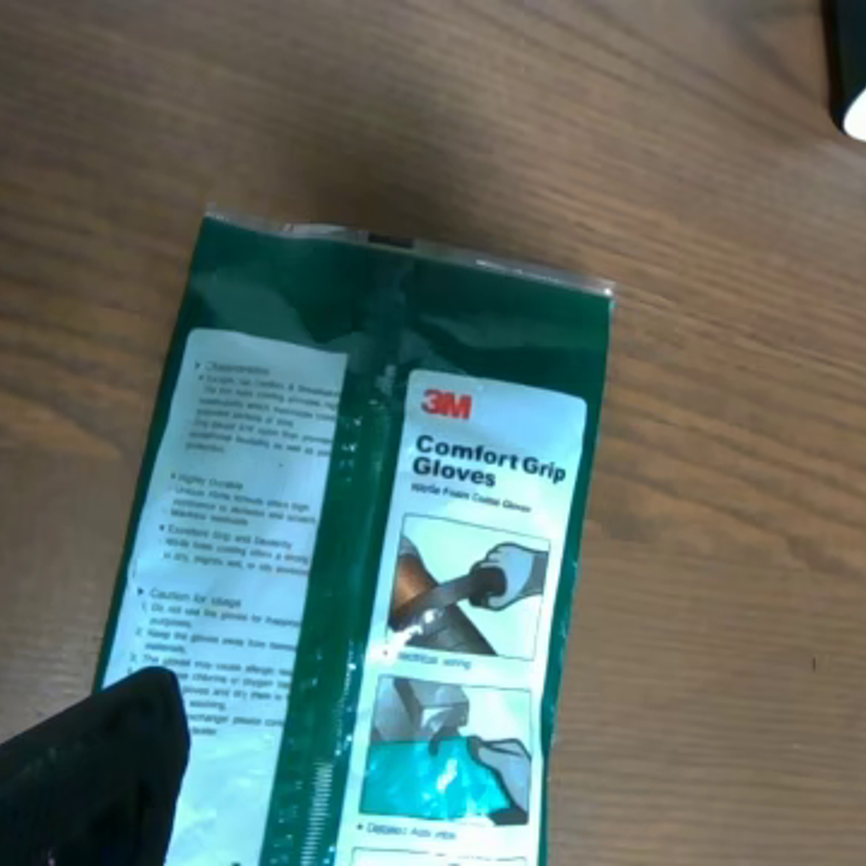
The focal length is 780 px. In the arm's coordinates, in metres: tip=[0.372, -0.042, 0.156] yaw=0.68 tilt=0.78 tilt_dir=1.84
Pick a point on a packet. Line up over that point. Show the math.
Packet: at (350, 573)
Where the gripper would land: (343, 663)
Gap right in the image ≈ 0.000 m
Gap up in the image ≈ 0.026 m
Image right, in the arm's axes = (cos(yaw), sin(yaw)) = (cos(0.68), sin(0.68)) = (0.778, 0.629)
Image up, in the arm's axes = (-sin(yaw), cos(yaw)) = (-0.629, 0.778)
Move = gap right × image right + gap up × image up = 0.000 × (0.778, 0.629) + 0.026 × (-0.629, 0.778) = (-0.016, 0.020) m
Goal = tip + move = (0.372, -0.042) + (-0.016, 0.020) = (0.356, -0.022) m
Distance to move = √((-0.016)² + 0.020²) = 0.026 m
Already lined up (within 0.02 m)? 0.026 ≥ 0.02, so no
